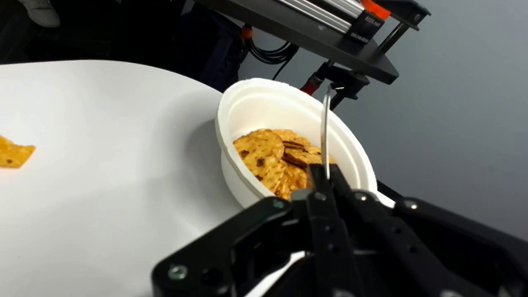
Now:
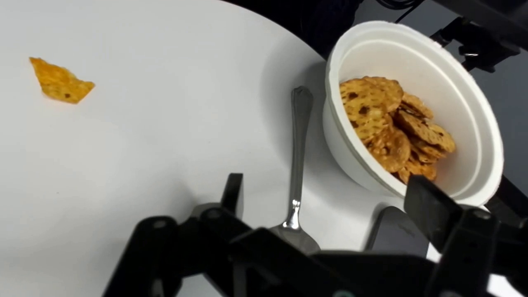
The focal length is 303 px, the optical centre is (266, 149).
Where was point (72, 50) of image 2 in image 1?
[4, 119]
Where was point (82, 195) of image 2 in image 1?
[45, 254]
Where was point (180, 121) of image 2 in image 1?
[129, 168]
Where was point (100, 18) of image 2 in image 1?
[27, 88]
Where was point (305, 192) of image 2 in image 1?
hidden
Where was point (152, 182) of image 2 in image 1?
[116, 227]
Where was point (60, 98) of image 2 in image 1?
[2, 164]
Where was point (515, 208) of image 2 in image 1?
hidden
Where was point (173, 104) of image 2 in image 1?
[118, 155]
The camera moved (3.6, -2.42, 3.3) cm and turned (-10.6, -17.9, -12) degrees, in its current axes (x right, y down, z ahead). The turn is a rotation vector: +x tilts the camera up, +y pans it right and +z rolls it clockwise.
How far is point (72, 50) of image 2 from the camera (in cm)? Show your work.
Match in image 1: (4, 119)
Lens distortion: small
Without the rotation = (4, 119) rotated by (10.6, 17.9, 12) degrees = (145, 33)
Shift in x = 145 - 72 = 73 px
Pixels from centre = 145 - 266 = -121 px
Depth = (focal length · move right - pixels from centre · move ahead) / shift = (303 · 3.6 - (-121) · 3.3) / 73 = (1090.8 - (-399.3)) / 73 = 1490.1 / 73 = 20.4 cm
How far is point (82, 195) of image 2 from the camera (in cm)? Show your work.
Match in image 1: (45, 254)
Lens distortion: small
Without the rotation = (45, 254) rotated by (10.6, 17.9, 12) degrees = (162, 153)
Shift in x = 162 - 82 = 80 px
Pixels from centre = 162 - 266 = -104 px
Depth = (focal length · move right - pixels from centre · move ahead) / shift = (303 · 3.6 - (-104) · 3.3) / 80 = (1090.8 - (-343.2)) / 80 = 1434 / 80 = 17.9 cm
